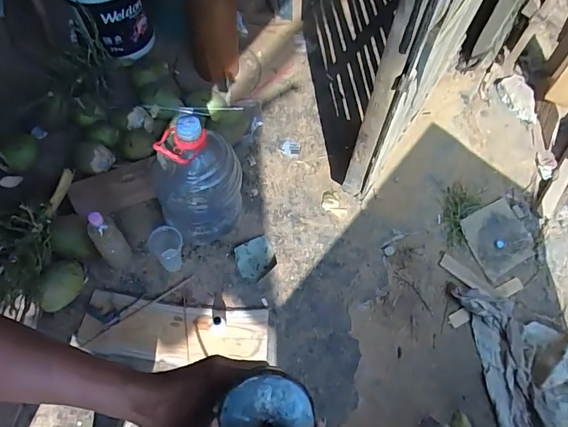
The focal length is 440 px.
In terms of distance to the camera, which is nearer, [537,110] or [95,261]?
[95,261]

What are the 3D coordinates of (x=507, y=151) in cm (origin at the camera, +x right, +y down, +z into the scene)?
(86.6, -23.9, 168.7)

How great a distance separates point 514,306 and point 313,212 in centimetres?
73.3

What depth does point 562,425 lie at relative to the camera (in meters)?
1.28

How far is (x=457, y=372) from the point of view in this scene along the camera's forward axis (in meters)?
1.33

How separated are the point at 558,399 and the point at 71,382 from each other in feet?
4.68

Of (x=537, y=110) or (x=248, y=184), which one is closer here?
(x=248, y=184)

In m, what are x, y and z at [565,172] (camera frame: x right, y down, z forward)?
(1.076, -0.158, 1.668)

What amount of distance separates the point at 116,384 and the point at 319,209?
1.09 m

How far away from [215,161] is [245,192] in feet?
1.20

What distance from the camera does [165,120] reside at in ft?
5.33

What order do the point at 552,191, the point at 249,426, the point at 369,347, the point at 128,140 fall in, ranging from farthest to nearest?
the point at 552,191, the point at 128,140, the point at 369,347, the point at 249,426

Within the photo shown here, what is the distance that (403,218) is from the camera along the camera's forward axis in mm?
1471

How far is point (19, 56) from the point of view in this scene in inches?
64.87

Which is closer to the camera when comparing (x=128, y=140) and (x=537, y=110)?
(x=128, y=140)

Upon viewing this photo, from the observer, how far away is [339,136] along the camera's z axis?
5.404 feet

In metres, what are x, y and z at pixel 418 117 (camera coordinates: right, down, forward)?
(0.495, -0.351, 1.599)

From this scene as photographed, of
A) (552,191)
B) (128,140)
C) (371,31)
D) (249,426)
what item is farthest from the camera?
(371,31)

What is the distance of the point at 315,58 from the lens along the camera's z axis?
1.76m

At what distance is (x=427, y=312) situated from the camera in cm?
139.0

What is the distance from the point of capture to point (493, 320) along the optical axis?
1.39m

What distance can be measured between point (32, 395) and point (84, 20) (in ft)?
4.79

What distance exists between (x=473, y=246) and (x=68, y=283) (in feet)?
4.19
